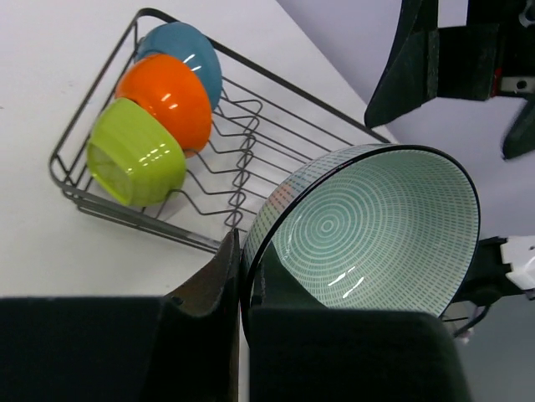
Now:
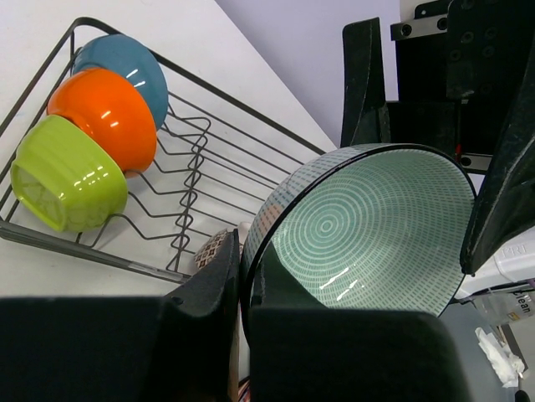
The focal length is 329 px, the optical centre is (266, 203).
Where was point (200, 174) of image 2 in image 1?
[251, 156]
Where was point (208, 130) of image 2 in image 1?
[259, 113]
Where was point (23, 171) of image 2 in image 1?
[97, 149]
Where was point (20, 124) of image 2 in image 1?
[92, 109]
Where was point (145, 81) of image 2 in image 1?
[201, 65]
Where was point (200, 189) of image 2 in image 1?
[251, 171]
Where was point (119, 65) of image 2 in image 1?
[178, 51]
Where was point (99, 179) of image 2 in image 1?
[161, 156]
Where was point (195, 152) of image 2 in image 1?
[247, 134]
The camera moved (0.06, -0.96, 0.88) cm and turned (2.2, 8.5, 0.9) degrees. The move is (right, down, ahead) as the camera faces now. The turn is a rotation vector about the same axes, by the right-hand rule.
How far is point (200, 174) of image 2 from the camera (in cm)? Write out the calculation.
Same point in image 1: (251, 156)
Lens distortion: small
Without the rotation = (251, 156) rotated by (-2.2, -8.5, -0.9) degrees = (201, 169)
Shift in y = 169 − 174 = -5 px, too small to triangulate
Depth ≈ 48.8 cm
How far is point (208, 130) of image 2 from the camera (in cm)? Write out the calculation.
Same point in image 1: (259, 113)
Lens distortion: small
Without the rotation = (259, 113) rotated by (-2.2, -8.5, -0.9) degrees = (209, 126)
Shift in y = 126 − 130 = -4 px, too small to triangulate
Depth ≈ 54.0 cm
